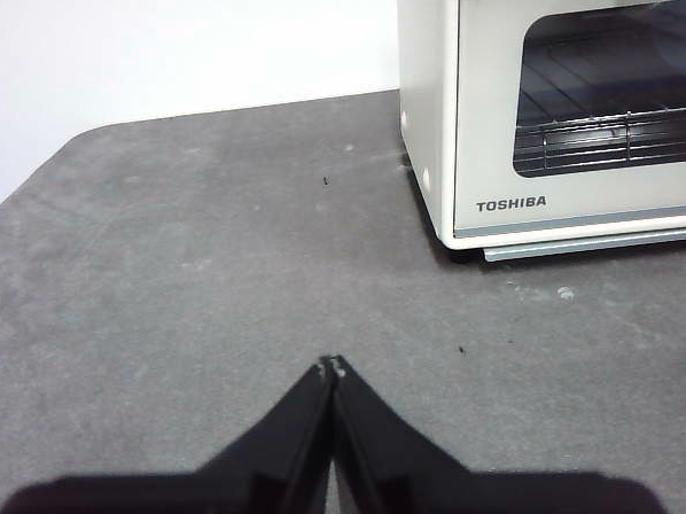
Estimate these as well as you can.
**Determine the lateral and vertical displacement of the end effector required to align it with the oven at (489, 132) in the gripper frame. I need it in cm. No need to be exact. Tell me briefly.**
That's 9 centimetres right and 4 centimetres up.

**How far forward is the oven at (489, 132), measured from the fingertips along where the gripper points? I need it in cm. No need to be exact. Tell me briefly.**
20 centimetres ahead.

